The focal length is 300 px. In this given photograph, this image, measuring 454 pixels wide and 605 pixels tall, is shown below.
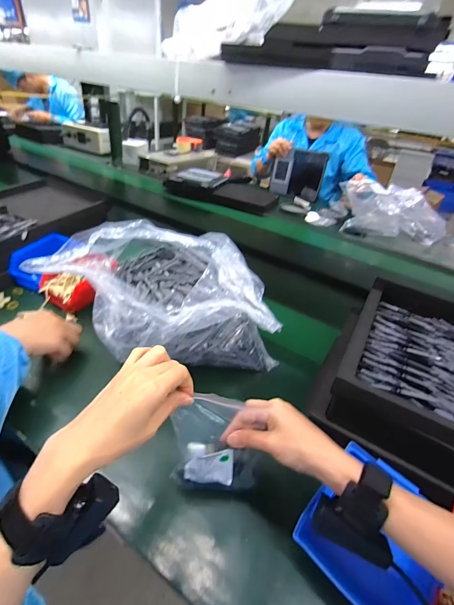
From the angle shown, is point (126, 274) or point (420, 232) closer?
point (126, 274)

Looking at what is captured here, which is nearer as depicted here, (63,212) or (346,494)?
(346,494)

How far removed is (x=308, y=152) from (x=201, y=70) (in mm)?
1022

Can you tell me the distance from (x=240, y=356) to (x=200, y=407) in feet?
0.616

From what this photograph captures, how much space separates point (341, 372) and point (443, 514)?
15.6 cm

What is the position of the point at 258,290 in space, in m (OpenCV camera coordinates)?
(0.042, -0.018, 0.402)

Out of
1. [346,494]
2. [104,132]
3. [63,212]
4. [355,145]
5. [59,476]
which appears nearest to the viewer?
[59,476]

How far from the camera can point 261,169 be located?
1.492 meters

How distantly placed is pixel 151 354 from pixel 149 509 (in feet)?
0.735

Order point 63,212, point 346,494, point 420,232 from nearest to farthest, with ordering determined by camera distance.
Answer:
point 346,494 < point 63,212 < point 420,232

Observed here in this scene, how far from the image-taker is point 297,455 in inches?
12.56

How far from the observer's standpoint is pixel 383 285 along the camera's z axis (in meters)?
0.564

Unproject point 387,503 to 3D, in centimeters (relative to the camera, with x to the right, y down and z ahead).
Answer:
(14.0, 17.5, 27.7)

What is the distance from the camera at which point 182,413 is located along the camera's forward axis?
35.7 cm

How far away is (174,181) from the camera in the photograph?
1.239m

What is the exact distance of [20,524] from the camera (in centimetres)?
23.9

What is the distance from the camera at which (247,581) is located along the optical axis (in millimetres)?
359

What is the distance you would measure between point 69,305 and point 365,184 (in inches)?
41.36

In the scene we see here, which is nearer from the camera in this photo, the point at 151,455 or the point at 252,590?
the point at 252,590

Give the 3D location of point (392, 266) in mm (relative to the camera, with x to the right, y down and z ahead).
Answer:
(628, -141, 1141)

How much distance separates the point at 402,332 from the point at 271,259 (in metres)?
0.586

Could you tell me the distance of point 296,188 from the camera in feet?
4.873

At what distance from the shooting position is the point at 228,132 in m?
2.377
